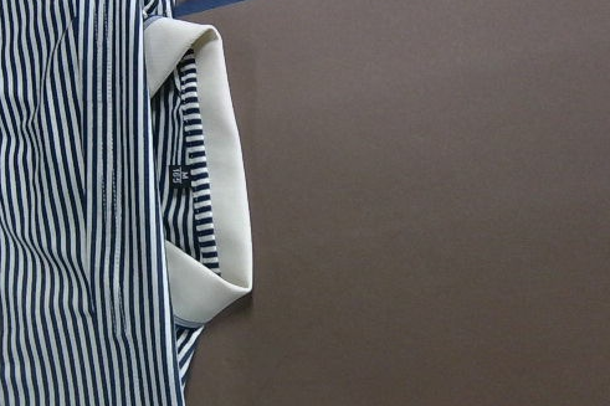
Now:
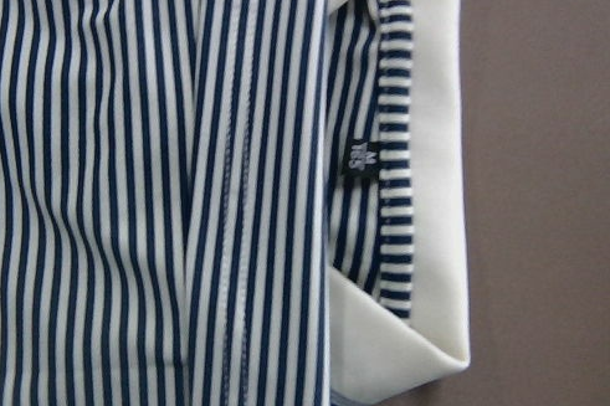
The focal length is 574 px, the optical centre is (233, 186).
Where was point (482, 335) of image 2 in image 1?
[270, 273]
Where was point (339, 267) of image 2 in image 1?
[178, 243]
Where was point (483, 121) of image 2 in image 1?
[256, 139]
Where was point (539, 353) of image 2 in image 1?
[308, 279]
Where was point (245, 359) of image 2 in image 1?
[121, 303]
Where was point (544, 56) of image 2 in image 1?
[290, 92]
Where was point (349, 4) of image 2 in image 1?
[164, 86]
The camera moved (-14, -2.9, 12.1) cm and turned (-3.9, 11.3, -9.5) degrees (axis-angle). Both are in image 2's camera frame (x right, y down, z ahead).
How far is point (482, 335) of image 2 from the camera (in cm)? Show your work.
Same point in image 1: (270, 273)
Lens distortion: small
Corrected for the turn = (270, 273) rotated by (3.9, -11.3, 9.5) degrees = (145, 230)
Disparity in x = 145 − 482 = -337 px
Pixels from centre = 145 − 233 = -88 px
Depth = (focal length × move right − pixels from centre × move ahead) / disparity = (574 × (-14) − (-88) × 12.1) / (-337) = (-8036 − (-1064.8)) / (-337) = -6971.2 / (-337) = 20.7 cm
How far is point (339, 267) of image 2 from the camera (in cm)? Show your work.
Same point in image 1: (178, 243)
Lens distortion: small
Corrected for the turn = (178, 243) rotated by (3.9, -11.3, 9.5) degrees = (55, 185)
Disparity in x = 55 − 339 = -284 px
Pixels from centre = 55 − 233 = -178 px
Depth = (focal length × move right − pixels from centre × move ahead) / disparity = (574 × (-14) − (-178) × 12.1) / (-284) = (-8036 − (-2153.8)) / (-284) = -5882.2 / (-284) = 20.7 cm
